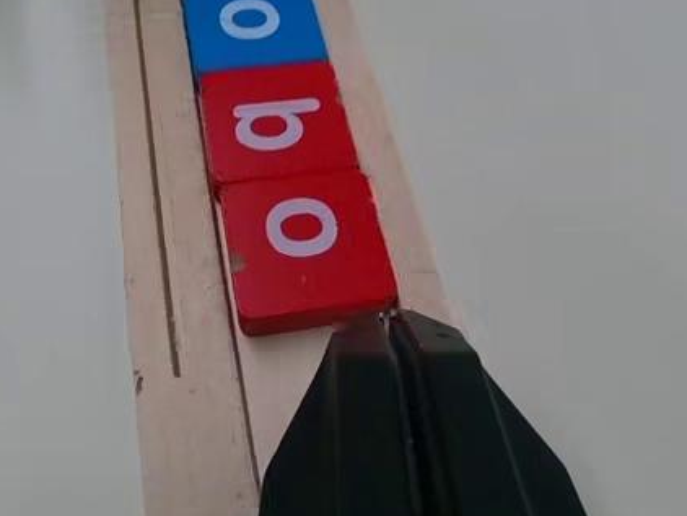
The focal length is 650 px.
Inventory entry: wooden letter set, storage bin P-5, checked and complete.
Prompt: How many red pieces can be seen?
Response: Two

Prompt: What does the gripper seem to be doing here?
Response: Placing or picking up letter blocks

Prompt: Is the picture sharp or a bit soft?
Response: A bit soft

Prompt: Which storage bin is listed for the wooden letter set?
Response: The wooden letter set is listed in storage bin P-5.

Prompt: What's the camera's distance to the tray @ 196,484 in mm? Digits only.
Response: 111

